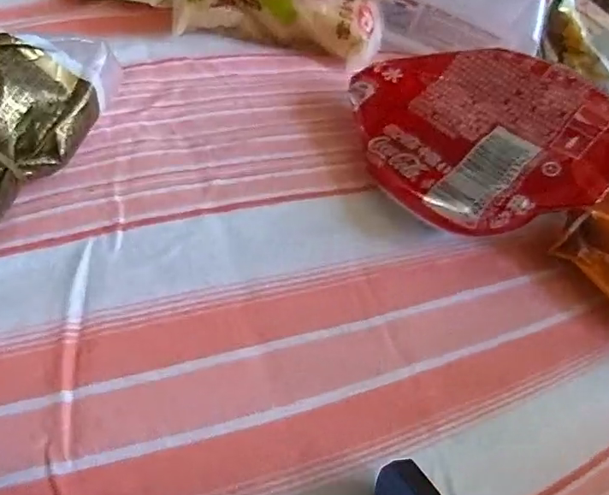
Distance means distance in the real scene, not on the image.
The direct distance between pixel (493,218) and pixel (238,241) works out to 7.8 centimetres.
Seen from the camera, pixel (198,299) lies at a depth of 13.9 centimetres.
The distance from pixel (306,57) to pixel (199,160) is 9.2 centimetres.
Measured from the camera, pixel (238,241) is 15.5 centimetres away.
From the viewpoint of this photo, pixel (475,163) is 15.5 centimetres away.
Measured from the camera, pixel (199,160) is 17.4 centimetres away.
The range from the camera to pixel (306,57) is 23.4 centimetres.
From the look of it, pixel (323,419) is 12.7 centimetres from the camera.
